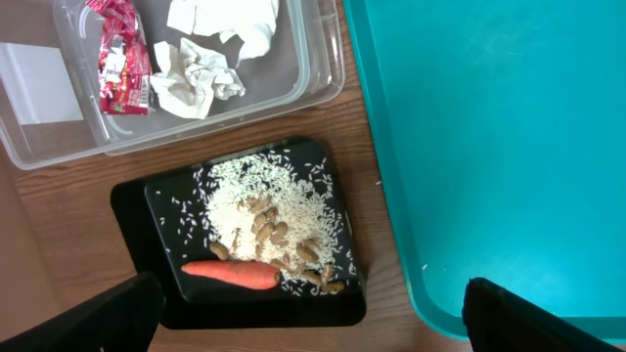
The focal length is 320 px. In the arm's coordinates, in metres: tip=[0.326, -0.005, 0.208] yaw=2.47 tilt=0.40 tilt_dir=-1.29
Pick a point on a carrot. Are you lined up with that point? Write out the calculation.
Carrot: pixel (255, 275)
Going straight down, the gripper lands at: (386, 167)
Gap right in the image ≈ -0.130 m
Gap up in the image ≈ -0.127 m
Image right, in the arm's axes = (cos(yaw), sin(yaw)) = (cos(2.47), sin(2.47)) = (-0.783, 0.622)
Image up, in the arm's axes = (-sin(yaw), cos(yaw)) = (-0.622, -0.783)
Move = gap right × image right + gap up × image up = -0.130 × (-0.783, 0.622) + (-0.127) × (-0.622, -0.783) = (0.181, 0.019) m
Goal = tip + move = (0.326, -0.005) + (0.181, 0.019) = (0.507, 0.014) m
Length of the move = √(0.181² + 0.019²) = 0.182 m
Lined up (within 0.02 m)? 0.182 ≥ 0.02, so no
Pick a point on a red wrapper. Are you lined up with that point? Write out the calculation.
Red wrapper: pixel (124, 69)
Going straight down, the gripper lands at: (386, 167)
Gap right in the image ≈ -0.272 m
Gap up in the image ≈ 0.087 m
Image right, in the arm's axes = (cos(yaw), sin(yaw)) = (cos(2.47), sin(2.47)) = (-0.783, 0.622)
Image up, in the arm's axes = (-sin(yaw), cos(yaw)) = (-0.622, -0.783)
Move = gap right × image right + gap up × image up = -0.272 × (-0.783, 0.622) + 0.087 × (-0.622, -0.783) = (0.159, -0.237) m
Goal = tip + move = (0.326, -0.005) + (0.159, -0.237) = (0.485, -0.242) m
Length of the move = √(0.159² + (-0.237)²) = 0.285 m
Lined up (within 0.02 m)? 0.285 ≥ 0.02, so no
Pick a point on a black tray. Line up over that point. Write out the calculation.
Black tray: pixel (209, 303)
Going straight down, the gripper lands at: (386, 167)
Gap right in the image ≈ -0.210 m
Gap up in the image ≈ -0.195 m
Image right, in the arm's axes = (cos(yaw), sin(yaw)) = (cos(2.47), sin(2.47)) = (-0.783, 0.622)
Image up, in the arm's axes = (-sin(yaw), cos(yaw)) = (-0.622, -0.783)
Move = gap right × image right + gap up × image up = -0.210 × (-0.783, 0.622) + (-0.195) × (-0.622, -0.783) = (0.286, 0.022) m
Goal = tip + move = (0.326, -0.005) + (0.286, 0.022) = (0.612, 0.017) m
Length of the move = √(0.286² + 0.022²) = 0.287 m
Lined up before the move (within 0.02 m)? 0.287 ≥ 0.02, so no
